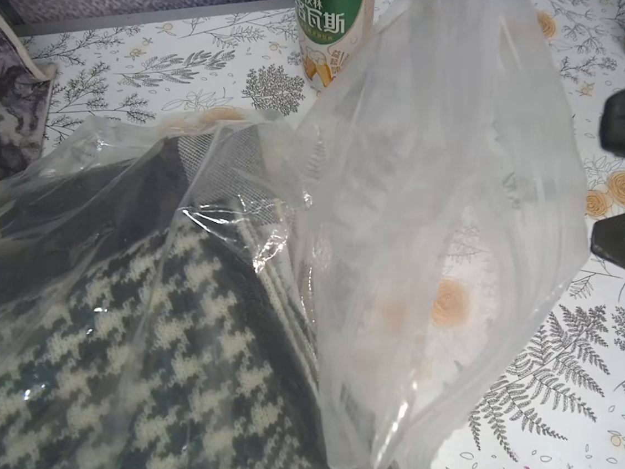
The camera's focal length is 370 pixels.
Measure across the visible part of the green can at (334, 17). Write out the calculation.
Physical span ≈ 6.0 cm
Endpoints: (297, 17), (373, 17)
Apparent span = 373 - 297 = 76 px
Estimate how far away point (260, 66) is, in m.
0.37
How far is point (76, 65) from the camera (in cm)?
35.2
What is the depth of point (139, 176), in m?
0.23
